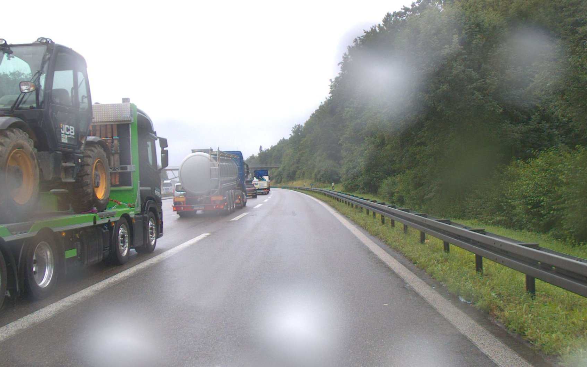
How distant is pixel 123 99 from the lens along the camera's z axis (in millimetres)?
11687

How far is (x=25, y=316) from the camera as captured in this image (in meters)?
6.48

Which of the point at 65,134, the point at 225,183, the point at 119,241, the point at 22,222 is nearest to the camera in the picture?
the point at 22,222

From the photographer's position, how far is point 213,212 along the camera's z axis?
31764 mm

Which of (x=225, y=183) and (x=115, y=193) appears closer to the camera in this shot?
(x=115, y=193)

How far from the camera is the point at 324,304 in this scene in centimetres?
708

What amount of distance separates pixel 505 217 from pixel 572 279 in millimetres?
14534

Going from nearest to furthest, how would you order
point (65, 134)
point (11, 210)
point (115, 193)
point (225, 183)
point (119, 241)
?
point (11, 210)
point (65, 134)
point (119, 241)
point (115, 193)
point (225, 183)

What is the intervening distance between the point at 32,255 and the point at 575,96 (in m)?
13.5

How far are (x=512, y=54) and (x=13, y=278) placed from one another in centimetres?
3014

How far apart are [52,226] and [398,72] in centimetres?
2210

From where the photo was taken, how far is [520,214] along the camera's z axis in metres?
19.3

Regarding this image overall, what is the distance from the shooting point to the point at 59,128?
9.05m

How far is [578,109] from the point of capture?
585 inches

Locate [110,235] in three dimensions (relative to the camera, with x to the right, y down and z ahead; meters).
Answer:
(-3.30, 0.89, 10.06)

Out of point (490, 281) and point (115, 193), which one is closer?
point (490, 281)

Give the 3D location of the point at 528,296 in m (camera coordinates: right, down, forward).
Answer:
(2.80, 1.28, 6.71)

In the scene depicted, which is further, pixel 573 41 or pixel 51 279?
pixel 573 41

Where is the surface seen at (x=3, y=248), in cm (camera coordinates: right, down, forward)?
(-339, 72, 653)

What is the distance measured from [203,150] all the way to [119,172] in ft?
51.5

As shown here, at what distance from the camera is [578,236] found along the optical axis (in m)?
16.4

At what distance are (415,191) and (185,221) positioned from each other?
1458 cm

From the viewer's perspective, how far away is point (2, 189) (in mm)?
6856
